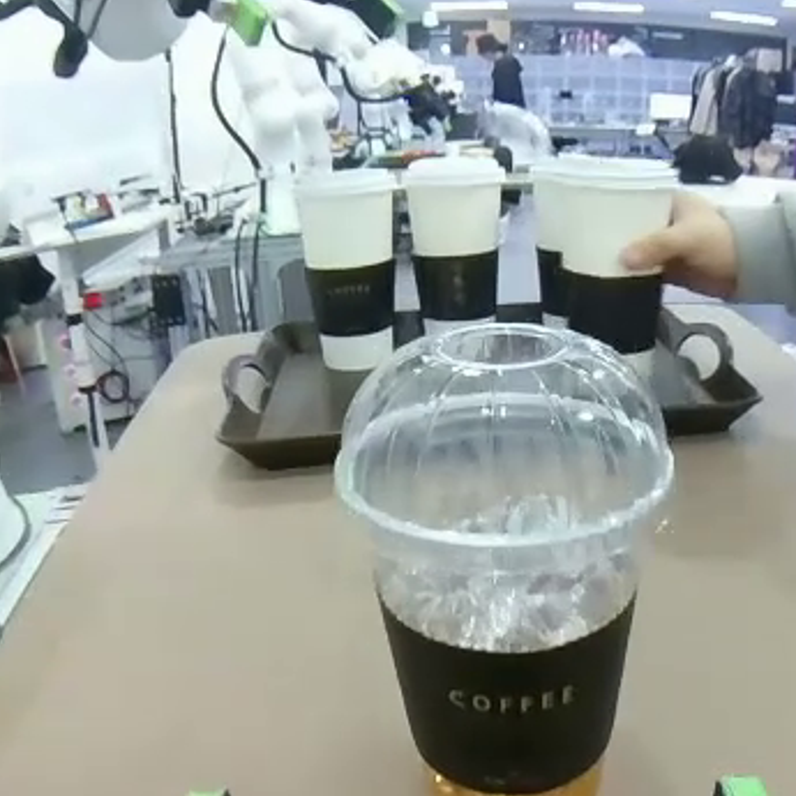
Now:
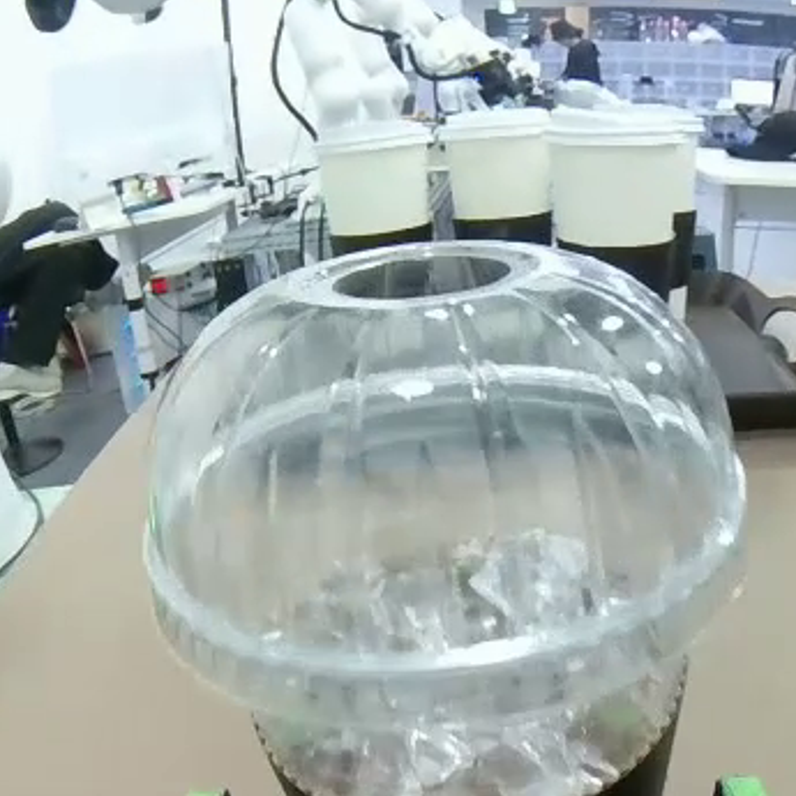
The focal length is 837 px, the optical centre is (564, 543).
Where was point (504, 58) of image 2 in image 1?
[433, 81]
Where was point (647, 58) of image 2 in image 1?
[567, 72]
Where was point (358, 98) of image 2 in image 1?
[293, 119]
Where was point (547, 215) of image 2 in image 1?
[496, 252]
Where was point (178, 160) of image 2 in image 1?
[120, 178]
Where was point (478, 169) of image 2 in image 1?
[439, 213]
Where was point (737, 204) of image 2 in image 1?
hidden
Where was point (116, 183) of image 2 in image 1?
[60, 200]
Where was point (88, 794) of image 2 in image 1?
[164, 723]
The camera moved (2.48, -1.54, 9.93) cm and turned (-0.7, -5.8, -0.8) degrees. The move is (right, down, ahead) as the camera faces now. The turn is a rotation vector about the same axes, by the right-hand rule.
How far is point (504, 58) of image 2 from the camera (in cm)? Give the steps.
In image 1: (433, 81)
Lens distortion: too large to triangulate
Estimated depth ≈ 206.9 cm
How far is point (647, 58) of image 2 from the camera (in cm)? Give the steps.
In image 1: (567, 72)
Lens distortion: too large to triangulate
Estimated depth ≈ 540.4 cm
